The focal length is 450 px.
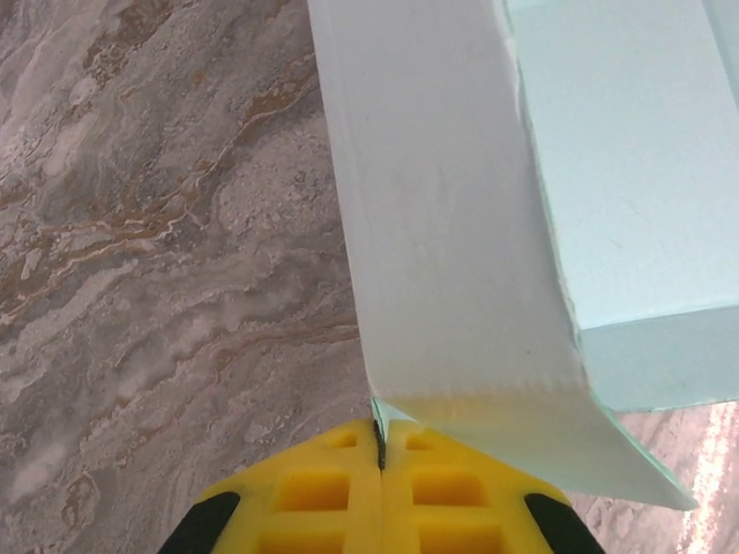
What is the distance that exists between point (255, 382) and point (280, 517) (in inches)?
5.44

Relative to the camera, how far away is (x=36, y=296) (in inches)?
8.52

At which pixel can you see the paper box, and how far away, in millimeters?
(462,231), 70 millimeters

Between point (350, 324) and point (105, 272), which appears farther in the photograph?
point (105, 272)

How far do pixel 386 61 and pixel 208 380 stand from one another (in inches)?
6.30

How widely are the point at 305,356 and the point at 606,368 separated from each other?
4.59 inches

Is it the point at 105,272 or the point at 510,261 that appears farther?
the point at 105,272

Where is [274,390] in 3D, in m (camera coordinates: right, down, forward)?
(-0.042, 0.047, 0.189)

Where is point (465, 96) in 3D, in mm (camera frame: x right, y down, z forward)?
(14, -28, 69)

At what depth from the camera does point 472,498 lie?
0.070 meters

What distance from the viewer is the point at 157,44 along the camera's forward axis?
0.234 metres

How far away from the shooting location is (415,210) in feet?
0.243

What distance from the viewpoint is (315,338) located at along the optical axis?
0.190m

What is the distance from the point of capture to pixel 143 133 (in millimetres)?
224

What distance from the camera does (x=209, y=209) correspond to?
21.0 cm

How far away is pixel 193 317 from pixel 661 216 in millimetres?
198

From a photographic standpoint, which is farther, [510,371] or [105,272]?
[105,272]

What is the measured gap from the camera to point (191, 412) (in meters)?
0.193
